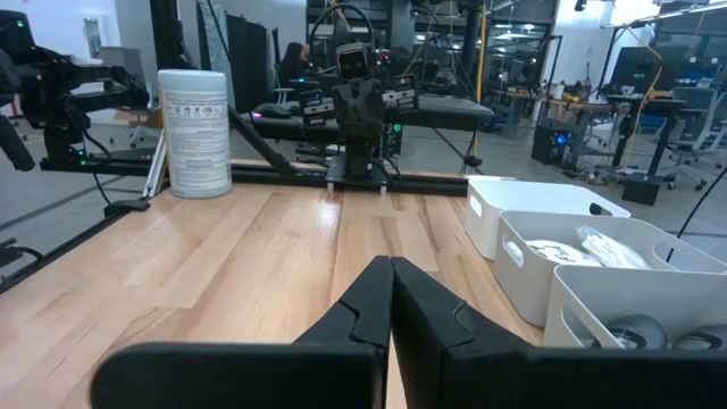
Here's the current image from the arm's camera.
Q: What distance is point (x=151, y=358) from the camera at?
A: 3.3 cm
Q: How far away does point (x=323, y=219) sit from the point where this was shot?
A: 58.2 cm
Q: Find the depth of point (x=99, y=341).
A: 30.8 cm
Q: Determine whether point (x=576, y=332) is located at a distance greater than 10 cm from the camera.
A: Yes
